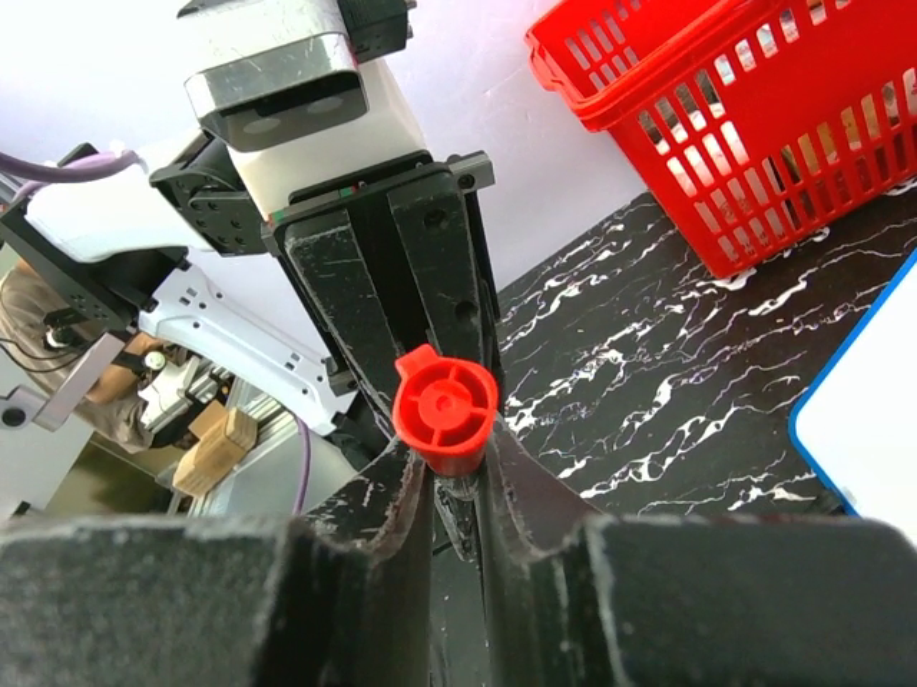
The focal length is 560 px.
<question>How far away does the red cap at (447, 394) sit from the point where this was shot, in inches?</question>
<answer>about 4.1 in</answer>
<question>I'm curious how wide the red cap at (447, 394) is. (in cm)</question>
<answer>about 1.8 cm</answer>
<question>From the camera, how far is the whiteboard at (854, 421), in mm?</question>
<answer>about 339 mm</answer>
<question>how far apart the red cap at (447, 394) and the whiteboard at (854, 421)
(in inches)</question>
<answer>about 13.3 in</answer>
